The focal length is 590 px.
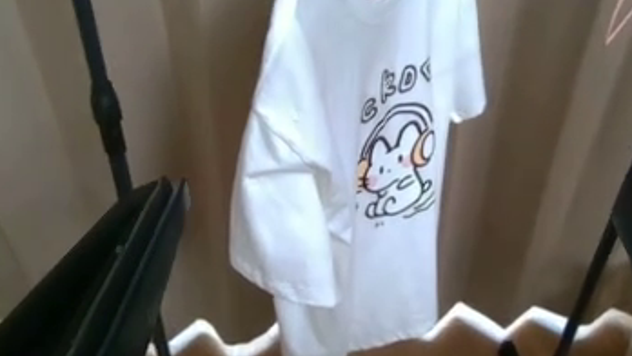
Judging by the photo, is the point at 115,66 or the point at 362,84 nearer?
the point at 362,84

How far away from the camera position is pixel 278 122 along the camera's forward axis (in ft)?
1.708

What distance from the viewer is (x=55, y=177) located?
109.9cm

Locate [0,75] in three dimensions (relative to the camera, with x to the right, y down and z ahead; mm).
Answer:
(-492, -159, 970)

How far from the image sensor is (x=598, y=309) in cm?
147.4

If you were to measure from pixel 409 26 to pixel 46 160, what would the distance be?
2.316 ft

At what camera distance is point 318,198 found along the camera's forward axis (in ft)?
1.933

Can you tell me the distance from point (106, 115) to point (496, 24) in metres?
0.601

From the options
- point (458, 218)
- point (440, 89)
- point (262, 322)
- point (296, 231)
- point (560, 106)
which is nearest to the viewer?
point (296, 231)

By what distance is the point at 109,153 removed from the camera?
759 mm

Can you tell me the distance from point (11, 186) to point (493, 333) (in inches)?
44.36

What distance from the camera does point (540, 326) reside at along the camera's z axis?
4.878 feet

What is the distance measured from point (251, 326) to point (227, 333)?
0.065 m

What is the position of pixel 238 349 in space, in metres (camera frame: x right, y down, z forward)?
(-0.188, 0.418, 1.434)

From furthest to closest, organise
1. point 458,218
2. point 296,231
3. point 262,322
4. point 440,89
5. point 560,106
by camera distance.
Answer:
point 262,322 → point 458,218 → point 560,106 → point 440,89 → point 296,231

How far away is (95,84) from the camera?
707 millimetres

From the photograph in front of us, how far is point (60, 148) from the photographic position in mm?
1060

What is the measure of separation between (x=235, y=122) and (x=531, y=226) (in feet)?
2.115

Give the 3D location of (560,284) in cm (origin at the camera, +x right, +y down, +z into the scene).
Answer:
(59.8, 26.0, 140.4)

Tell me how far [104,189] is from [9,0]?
0.363 meters

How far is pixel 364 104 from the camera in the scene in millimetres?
708

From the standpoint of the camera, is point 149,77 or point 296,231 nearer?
point 296,231

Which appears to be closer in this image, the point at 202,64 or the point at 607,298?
the point at 202,64
